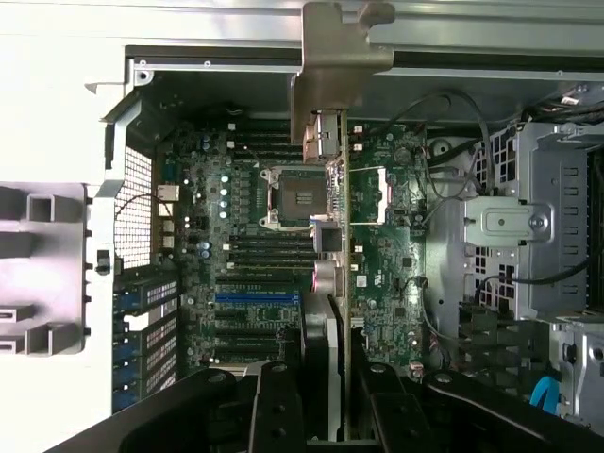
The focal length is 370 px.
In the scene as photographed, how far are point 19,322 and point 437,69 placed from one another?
0.528m

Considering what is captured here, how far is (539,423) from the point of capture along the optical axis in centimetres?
8.0

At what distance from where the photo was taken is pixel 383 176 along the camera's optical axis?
385mm

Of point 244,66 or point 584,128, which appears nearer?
point 244,66

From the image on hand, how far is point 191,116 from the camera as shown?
425 mm

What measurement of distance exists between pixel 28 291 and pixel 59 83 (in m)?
0.257

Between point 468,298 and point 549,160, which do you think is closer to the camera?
point 549,160

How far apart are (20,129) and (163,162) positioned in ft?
0.649

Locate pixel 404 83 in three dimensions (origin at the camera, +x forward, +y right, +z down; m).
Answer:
(0.314, 0.088, -0.125)

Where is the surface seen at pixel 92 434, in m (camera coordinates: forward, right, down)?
(0.075, -0.043, 0.042)

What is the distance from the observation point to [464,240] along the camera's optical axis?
0.357 m

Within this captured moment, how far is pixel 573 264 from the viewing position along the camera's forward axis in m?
0.361

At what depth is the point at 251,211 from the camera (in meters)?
0.433

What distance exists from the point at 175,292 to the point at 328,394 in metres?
0.332

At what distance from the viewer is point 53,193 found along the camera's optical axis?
44.7cm

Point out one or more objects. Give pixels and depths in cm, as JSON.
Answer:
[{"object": "empty CPU socket", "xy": [294, 197], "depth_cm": 43.3}, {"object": "metal drive cage", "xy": [528, 227], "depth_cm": 35.9}, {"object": "gpu", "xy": [335, 237], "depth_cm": 14.0}, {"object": "motherboard", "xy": [246, 237], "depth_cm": 43.0}]

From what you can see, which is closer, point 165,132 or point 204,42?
point 204,42

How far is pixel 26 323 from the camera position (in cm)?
44.2
